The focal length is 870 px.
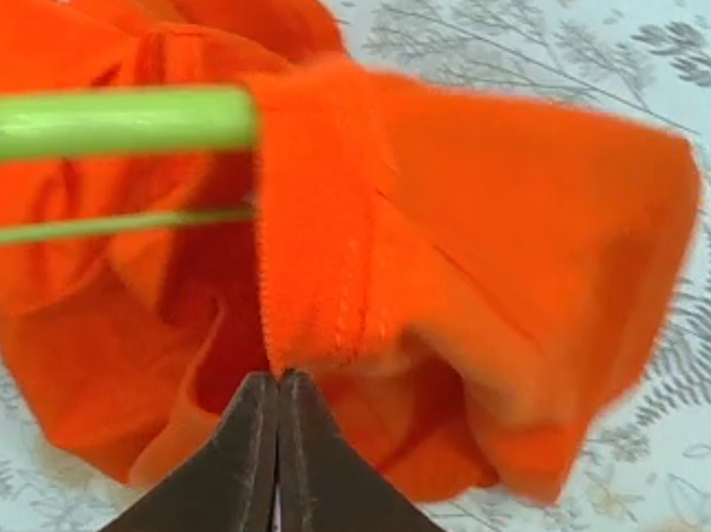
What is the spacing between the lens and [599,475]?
0.409 meters

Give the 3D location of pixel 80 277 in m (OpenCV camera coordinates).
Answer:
(-0.103, 0.004, 0.318)

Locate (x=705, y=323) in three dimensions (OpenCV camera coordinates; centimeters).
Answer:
(16.3, 2.7, 41.7)

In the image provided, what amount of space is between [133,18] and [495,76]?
0.182 meters

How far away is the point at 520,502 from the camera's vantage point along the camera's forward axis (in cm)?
40.9

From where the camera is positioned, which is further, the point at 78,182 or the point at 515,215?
the point at 78,182

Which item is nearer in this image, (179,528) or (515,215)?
(179,528)

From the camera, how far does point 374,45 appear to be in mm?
442

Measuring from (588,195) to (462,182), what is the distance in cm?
3.3

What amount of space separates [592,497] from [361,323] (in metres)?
0.289

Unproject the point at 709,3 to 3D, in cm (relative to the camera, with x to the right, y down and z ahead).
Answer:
(17.2, -12.8, 43.8)

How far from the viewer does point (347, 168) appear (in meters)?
0.160

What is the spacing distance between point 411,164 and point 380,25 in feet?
0.927

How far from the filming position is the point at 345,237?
0.518 ft

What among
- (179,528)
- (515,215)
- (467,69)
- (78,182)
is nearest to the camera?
(179,528)

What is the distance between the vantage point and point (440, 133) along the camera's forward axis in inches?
7.21

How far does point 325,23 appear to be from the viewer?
43.3 centimetres

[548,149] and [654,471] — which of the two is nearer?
[548,149]

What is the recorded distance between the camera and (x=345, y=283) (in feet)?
0.516

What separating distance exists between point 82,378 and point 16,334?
3.2 cm

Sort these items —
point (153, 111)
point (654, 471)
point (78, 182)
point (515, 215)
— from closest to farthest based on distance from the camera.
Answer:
point (153, 111) < point (515, 215) < point (78, 182) < point (654, 471)

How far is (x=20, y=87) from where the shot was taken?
0.322m

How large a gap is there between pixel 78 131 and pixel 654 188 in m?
0.130
